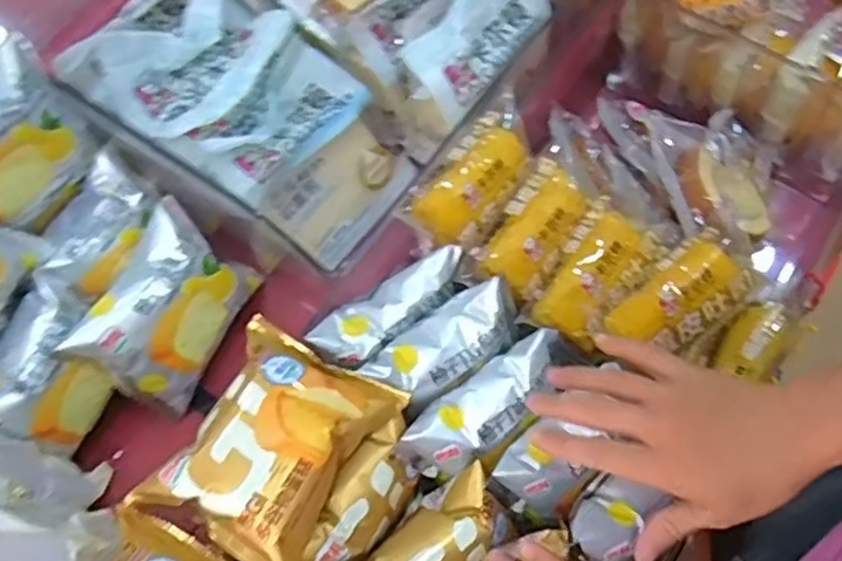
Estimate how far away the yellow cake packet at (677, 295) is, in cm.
51.6
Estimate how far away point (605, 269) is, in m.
0.52
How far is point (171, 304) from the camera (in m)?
0.51
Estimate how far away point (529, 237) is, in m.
0.52
